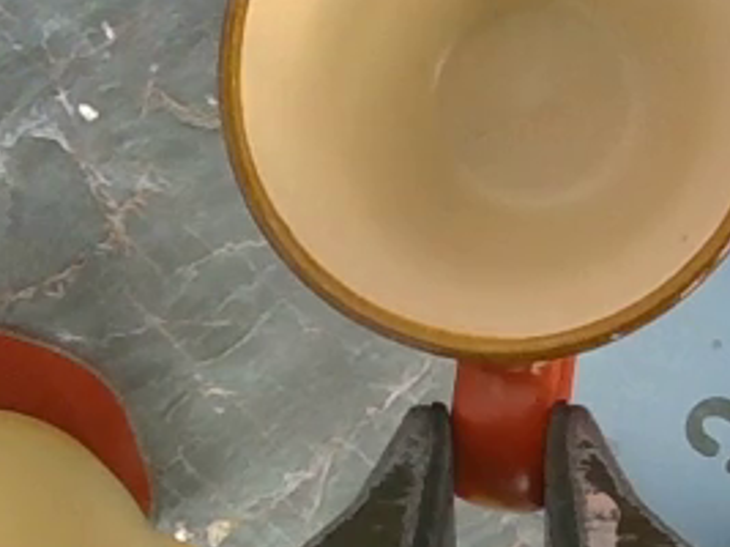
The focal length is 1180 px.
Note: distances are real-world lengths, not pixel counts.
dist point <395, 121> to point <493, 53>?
about 1.5 centimeters
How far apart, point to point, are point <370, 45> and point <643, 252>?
about 4.1 centimeters
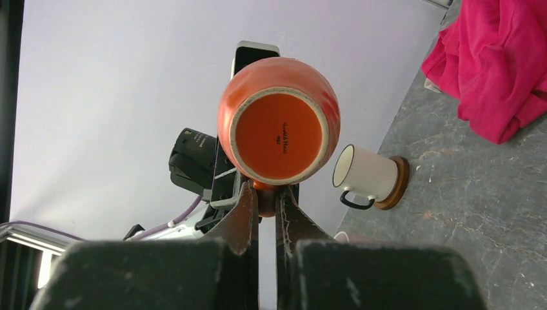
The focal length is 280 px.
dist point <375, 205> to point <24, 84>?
about 92.9 centimeters
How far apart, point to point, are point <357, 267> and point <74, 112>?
about 91.3 centimeters
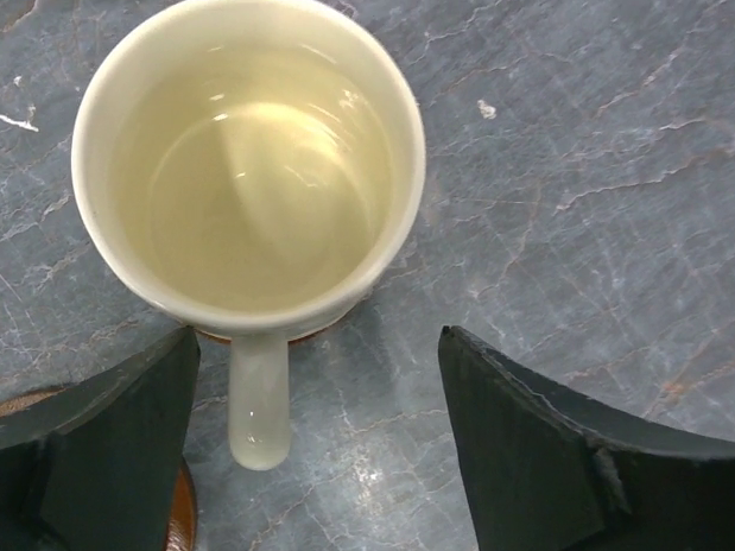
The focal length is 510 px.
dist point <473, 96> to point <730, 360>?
about 17.5 centimeters
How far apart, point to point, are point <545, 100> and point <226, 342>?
about 18.5 centimeters
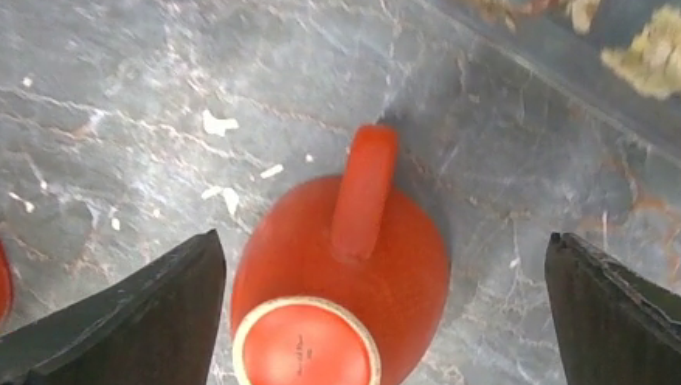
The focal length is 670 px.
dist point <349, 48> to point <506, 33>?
about 4.7 centimeters
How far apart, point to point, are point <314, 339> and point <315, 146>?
about 6.7 centimeters
